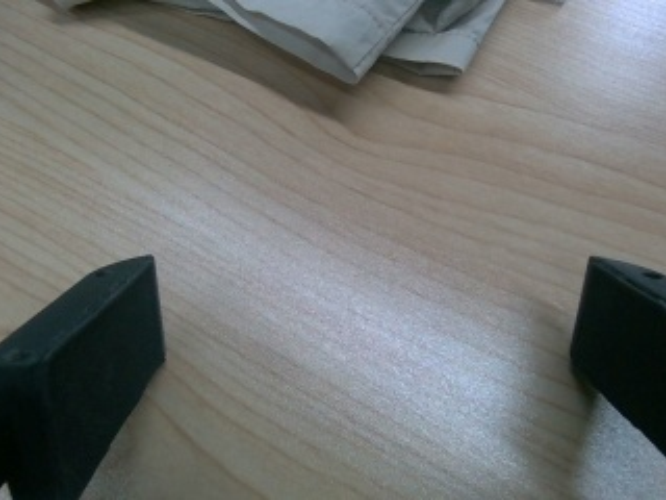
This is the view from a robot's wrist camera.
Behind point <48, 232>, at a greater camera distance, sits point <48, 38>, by 3.4cm.
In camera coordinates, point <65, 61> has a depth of 14.0cm.
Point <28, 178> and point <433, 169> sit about 10.9cm from each other.
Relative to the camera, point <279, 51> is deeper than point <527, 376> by 4.6cm.
